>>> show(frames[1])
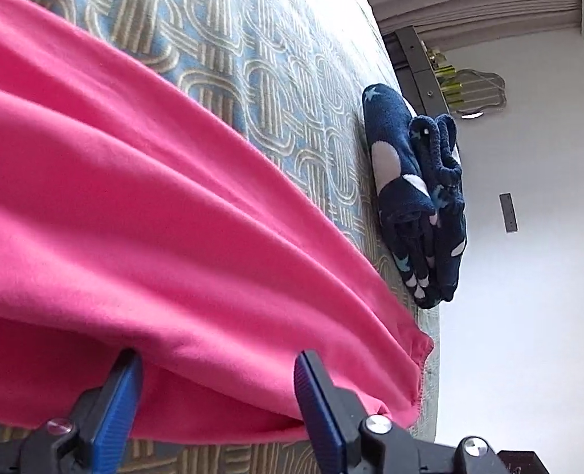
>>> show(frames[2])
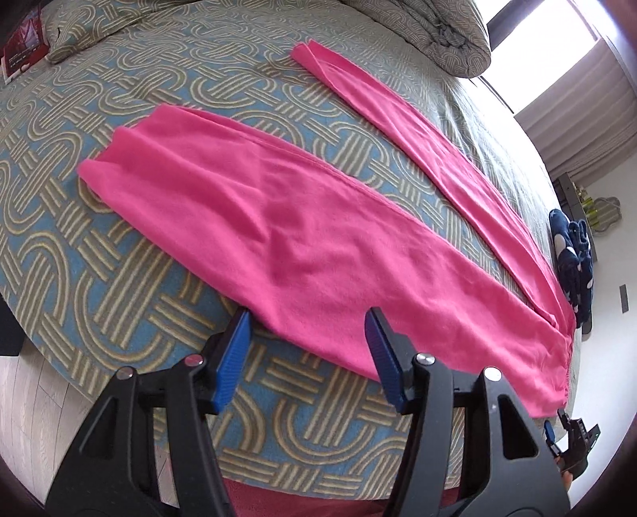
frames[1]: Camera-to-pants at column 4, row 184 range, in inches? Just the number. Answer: 3.1
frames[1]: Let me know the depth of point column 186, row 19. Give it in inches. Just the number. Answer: 7.7
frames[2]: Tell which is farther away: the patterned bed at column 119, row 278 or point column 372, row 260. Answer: point column 372, row 260
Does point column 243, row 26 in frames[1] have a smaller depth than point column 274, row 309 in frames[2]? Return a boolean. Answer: False
